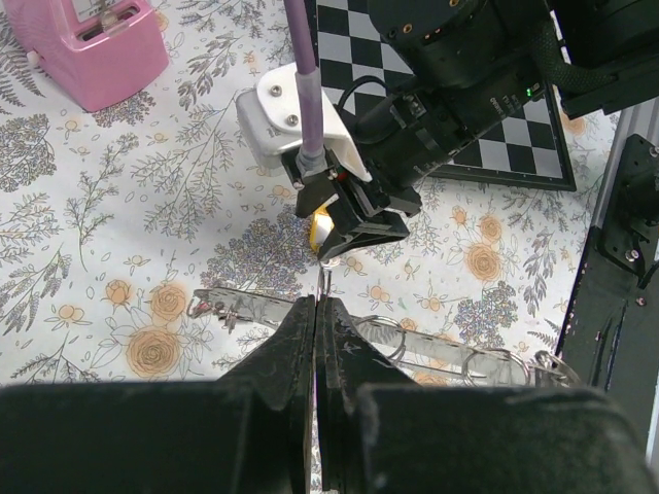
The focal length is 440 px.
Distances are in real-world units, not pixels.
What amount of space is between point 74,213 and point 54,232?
21 millimetres

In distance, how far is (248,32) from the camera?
0.469 m

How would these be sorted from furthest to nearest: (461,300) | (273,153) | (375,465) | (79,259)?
(461,300) > (79,259) > (273,153) > (375,465)

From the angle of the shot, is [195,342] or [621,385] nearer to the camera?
[195,342]

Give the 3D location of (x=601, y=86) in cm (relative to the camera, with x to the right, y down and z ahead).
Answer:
(13.7, -8.1, 22.2)

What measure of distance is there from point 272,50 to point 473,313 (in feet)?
1.123

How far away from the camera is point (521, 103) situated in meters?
0.256

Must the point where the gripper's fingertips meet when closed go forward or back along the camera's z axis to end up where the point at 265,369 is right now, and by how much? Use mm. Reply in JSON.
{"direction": "back", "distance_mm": 66}

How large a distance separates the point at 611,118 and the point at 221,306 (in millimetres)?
569

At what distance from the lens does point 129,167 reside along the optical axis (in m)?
0.385

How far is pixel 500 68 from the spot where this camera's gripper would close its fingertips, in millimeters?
173

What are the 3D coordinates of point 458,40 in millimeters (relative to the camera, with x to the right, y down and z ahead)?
(60, -96, 206)

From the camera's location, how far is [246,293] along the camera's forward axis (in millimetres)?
373

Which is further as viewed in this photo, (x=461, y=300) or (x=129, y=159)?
(x=461, y=300)

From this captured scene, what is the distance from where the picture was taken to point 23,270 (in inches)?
13.22

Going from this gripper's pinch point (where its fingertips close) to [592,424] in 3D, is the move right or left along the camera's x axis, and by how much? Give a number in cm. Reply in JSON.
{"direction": "right", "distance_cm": 2.1}

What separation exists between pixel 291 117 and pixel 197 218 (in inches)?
7.87

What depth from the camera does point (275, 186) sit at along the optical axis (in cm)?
42.0

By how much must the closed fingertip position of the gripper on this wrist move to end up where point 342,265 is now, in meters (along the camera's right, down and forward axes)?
(0.014, -0.003, 0.265)

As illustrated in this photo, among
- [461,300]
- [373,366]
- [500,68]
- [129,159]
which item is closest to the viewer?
[373,366]

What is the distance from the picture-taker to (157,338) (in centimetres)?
34.8

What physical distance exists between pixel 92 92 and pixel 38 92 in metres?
0.054

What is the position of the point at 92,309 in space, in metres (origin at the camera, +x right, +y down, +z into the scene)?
(-0.184, 0.049, 0.341)

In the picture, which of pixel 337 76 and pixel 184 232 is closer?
pixel 184 232

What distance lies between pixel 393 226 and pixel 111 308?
0.748ft

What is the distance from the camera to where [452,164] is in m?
0.464

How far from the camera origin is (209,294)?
0.365 meters
